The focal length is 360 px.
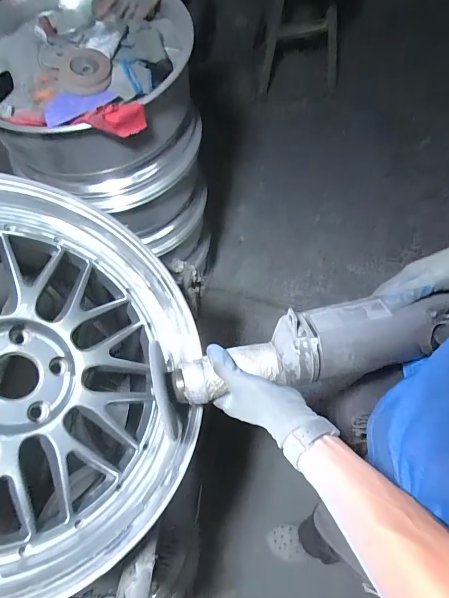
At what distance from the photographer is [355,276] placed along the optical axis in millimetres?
1359

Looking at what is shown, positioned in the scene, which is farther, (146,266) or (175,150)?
(175,150)

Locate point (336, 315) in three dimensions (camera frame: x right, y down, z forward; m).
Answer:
(0.148, 0.025, 0.482)

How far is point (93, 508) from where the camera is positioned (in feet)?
1.488

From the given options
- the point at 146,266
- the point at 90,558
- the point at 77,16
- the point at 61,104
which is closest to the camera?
the point at 90,558

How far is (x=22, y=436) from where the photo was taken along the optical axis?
42.6cm

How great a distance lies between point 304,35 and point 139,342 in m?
1.669

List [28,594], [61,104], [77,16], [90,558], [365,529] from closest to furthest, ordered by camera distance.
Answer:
[365,529], [28,594], [90,558], [61,104], [77,16]

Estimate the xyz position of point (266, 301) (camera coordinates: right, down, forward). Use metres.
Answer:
(0.162, 0.017, 1.416)

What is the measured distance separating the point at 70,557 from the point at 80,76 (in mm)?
793

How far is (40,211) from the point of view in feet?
1.678

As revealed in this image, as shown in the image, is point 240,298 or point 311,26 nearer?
point 240,298

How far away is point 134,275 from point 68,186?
0.380 m

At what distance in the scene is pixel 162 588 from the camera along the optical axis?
0.834 metres

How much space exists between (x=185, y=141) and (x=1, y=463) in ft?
2.514

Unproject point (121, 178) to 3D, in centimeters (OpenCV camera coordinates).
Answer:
(-23.4, -26.9, 82.3)

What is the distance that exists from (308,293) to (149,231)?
701mm

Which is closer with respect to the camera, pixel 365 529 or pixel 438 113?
pixel 365 529

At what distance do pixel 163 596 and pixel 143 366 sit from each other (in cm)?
69.6

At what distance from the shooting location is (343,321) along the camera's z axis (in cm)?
47.2

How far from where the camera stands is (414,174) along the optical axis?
1721mm

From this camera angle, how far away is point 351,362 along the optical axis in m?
0.467

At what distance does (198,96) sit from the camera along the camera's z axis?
5.594 ft
